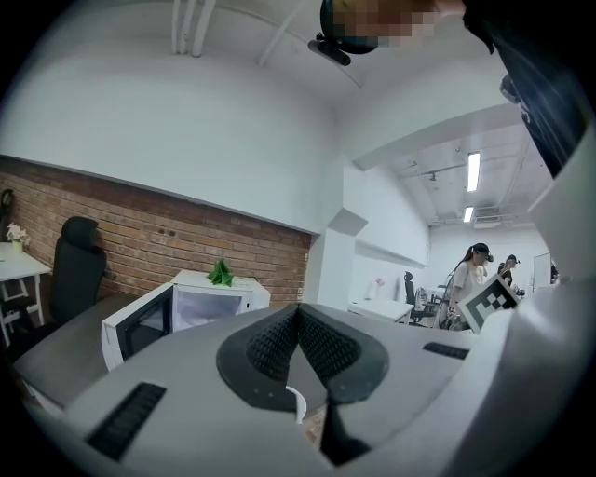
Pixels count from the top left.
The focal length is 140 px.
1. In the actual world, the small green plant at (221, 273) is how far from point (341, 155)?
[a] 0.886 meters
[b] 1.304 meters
[b]
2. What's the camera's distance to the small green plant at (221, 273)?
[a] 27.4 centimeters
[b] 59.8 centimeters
[b]
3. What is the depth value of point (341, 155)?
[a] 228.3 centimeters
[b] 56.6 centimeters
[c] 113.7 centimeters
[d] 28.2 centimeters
[c]
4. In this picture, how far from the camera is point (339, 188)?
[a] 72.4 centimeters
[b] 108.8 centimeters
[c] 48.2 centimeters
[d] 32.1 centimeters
[b]
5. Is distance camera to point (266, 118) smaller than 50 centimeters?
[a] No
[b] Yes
[a]
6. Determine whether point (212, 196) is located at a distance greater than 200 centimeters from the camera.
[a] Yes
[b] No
[b]
